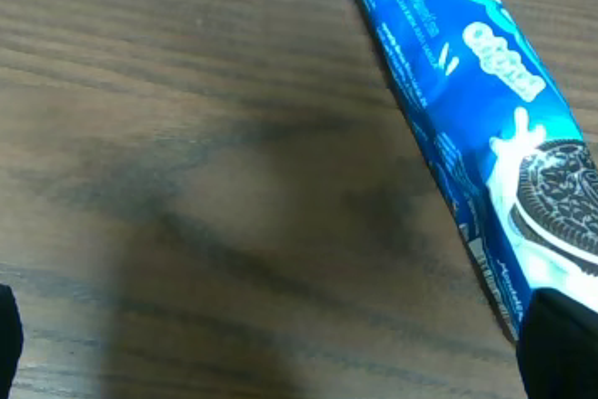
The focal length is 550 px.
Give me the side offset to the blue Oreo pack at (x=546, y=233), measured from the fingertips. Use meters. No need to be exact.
Close to 0.08 metres to the right.
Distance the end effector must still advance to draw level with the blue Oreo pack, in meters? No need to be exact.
Around 0.06 metres to go.
